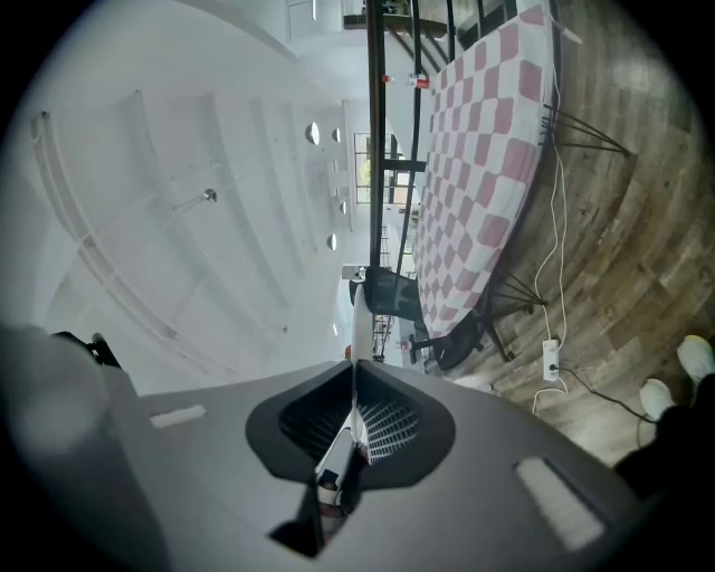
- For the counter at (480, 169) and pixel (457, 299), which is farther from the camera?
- pixel (457, 299)
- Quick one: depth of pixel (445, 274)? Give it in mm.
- 640 mm
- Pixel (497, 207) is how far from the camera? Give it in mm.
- 334 mm
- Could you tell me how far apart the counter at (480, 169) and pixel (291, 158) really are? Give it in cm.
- 521.9 cm
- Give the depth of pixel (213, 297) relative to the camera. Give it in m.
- 2.520 m
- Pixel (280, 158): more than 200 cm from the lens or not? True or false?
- true
